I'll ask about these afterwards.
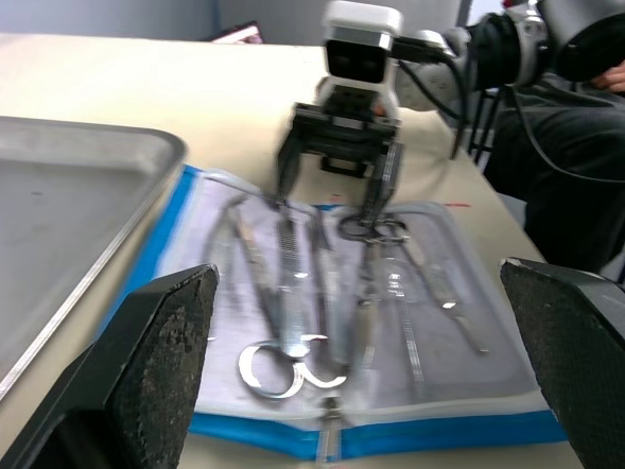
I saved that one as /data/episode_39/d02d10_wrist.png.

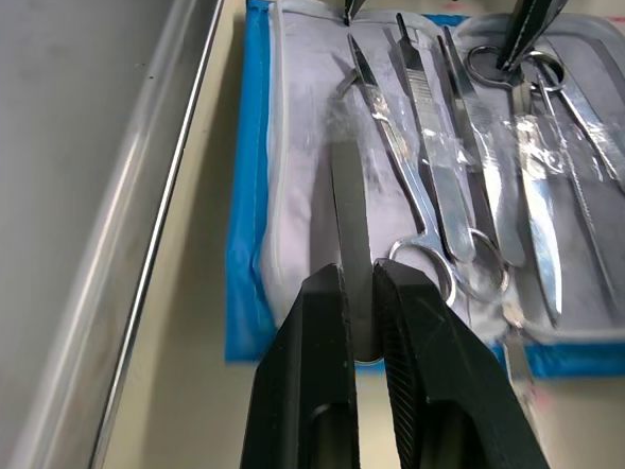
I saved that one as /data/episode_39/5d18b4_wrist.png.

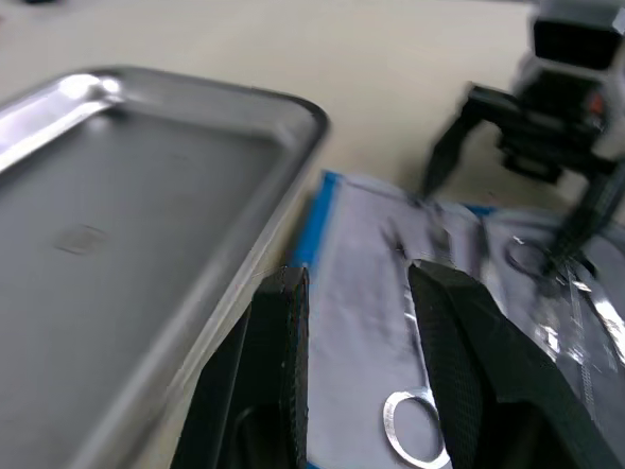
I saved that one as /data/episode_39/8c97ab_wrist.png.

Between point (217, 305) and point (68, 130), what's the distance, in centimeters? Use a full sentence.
From point (217, 305) to point (68, 130) it is 21.2 cm.
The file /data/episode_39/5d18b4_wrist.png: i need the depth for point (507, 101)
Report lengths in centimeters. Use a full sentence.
From the lens, point (507, 101) is about 18.1 cm away.
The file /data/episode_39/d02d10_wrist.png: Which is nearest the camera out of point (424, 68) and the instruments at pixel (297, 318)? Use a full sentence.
In the depth comparison of point (424, 68) and the instruments at pixel (297, 318), the closer one is the instruments at pixel (297, 318).
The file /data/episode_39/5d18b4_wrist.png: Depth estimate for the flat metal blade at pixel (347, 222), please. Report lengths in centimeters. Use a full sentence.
The distance between the lens and the flat metal blade at pixel (347, 222) is 11.4 cm.
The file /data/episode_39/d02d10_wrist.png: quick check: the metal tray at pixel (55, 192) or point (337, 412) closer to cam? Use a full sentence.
Between the metal tray at pixel (55, 192) and point (337, 412), the one more in the foreground is point (337, 412).
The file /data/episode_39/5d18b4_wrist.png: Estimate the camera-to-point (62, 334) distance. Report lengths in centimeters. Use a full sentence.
In camera coordinates, point (62, 334) has a depth of 13.4 cm.
